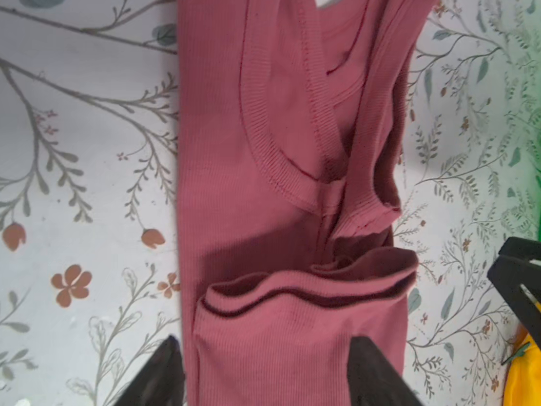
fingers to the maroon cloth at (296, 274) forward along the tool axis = 7.2 centimetres
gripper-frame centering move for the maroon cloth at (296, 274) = right: 1.0 centimetres, down: 4.0 centimetres
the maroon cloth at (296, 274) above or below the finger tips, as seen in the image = above
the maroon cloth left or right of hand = right
